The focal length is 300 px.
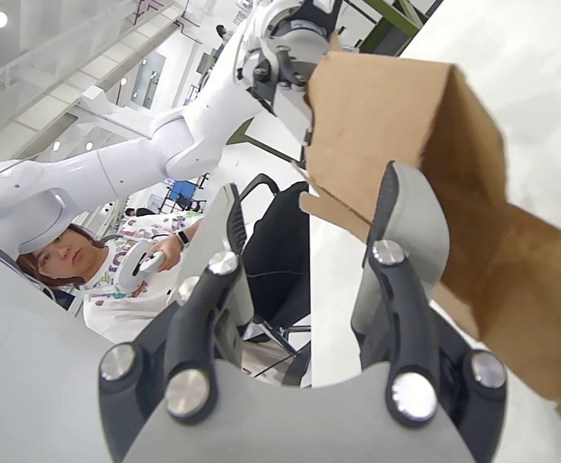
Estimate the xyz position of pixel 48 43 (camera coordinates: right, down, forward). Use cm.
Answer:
(-333.1, -263.4, 406.0)

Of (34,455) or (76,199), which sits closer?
(34,455)

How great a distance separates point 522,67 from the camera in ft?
0.843

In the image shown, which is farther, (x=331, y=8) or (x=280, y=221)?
(x=280, y=221)

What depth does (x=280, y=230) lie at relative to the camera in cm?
77.8

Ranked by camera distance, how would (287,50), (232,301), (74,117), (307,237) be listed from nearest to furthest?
(232,301)
(287,50)
(307,237)
(74,117)

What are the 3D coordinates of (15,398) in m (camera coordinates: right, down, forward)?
(-0.290, 0.183, 0.362)

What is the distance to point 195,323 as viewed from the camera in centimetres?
7.6

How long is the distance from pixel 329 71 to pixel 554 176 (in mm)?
214

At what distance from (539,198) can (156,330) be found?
29.2cm

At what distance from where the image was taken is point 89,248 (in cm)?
92.4

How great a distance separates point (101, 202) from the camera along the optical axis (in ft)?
1.781

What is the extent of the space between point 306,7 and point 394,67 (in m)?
0.172

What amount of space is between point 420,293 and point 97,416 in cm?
50.7

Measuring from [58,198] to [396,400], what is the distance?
1.977 feet

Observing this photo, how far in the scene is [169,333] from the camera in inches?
3.09

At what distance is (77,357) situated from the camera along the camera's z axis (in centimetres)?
43.6

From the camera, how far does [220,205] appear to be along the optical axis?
0.337ft

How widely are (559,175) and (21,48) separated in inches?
229.31

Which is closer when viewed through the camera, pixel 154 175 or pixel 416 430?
pixel 416 430

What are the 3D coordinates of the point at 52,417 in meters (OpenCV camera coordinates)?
(-0.267, 0.218, 0.392)

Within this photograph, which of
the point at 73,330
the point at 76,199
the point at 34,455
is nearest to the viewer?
the point at 34,455

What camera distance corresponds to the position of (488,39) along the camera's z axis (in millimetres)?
303
